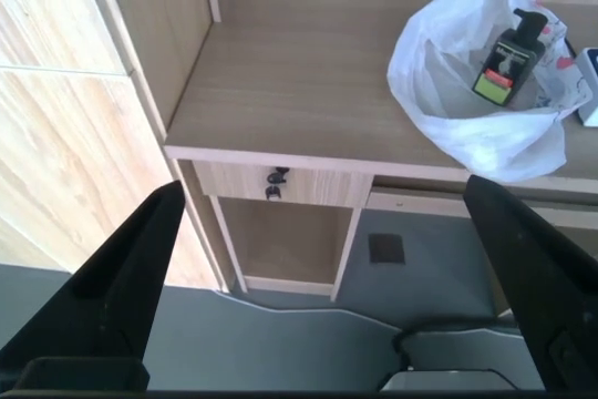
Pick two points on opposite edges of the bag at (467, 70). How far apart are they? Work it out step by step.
True size ≈ 25.7 cm
Opposite edges: (398, 42), (570, 113)
Size in pixels = √((570 − 398)² + (113 − 42)²) = 186 px
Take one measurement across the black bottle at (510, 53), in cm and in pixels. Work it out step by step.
True size ≈ 6.2 cm
Opposite edges: (494, 44), (532, 67)
Size in pixels = √((532 − 494)² + (67 − 44)²) = 44 px
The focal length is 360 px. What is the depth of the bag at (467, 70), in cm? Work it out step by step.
Depth = focal length × true size / size in pixels = 360 × 25.7 / 186 = 49.7 cm
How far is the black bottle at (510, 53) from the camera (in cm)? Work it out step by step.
Depth = focal length × true size / size in pixels = 360 × 6.2 / 44 = 50.7 cm
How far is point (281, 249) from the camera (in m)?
1.078
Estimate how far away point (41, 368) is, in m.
0.064
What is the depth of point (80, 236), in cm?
84.2
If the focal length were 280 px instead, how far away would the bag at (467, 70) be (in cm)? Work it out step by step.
Depth = focal length × true size / size in pixels = 280 × 25.7 / 186 = 38.7 cm
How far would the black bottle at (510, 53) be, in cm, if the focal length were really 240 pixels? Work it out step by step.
Depth = focal length × true size / size in pixels = 240 × 6.2 / 44 = 33.8 cm
